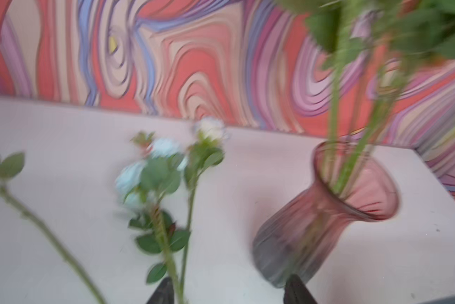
- If this photo were rotated 180 degrees, would the leaf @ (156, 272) end up right of centre?
1: yes
2: no
- 1: yes
- Which gripper side, right or left, should face the leaf for a sideways push, as the camera sees it?
1: left
2: right
- 1: left
